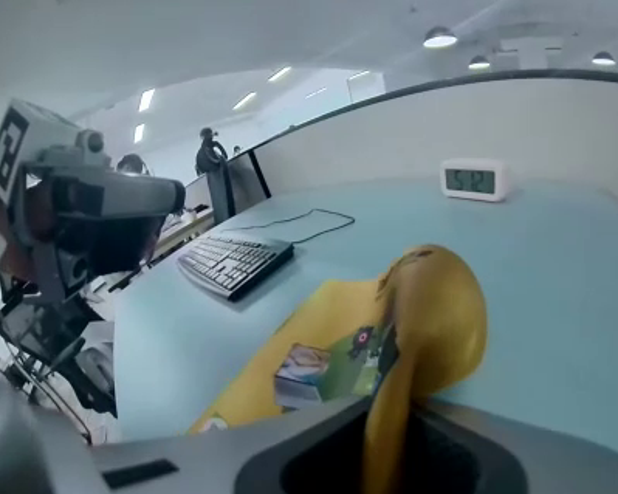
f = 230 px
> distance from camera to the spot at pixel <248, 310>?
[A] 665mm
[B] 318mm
B
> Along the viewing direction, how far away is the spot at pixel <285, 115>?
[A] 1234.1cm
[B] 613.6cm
B
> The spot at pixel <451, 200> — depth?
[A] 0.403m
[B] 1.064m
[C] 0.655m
A
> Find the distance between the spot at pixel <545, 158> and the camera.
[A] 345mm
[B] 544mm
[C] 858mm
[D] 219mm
A
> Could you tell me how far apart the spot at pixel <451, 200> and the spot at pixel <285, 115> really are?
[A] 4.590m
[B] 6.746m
B
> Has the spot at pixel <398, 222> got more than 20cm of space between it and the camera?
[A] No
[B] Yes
B
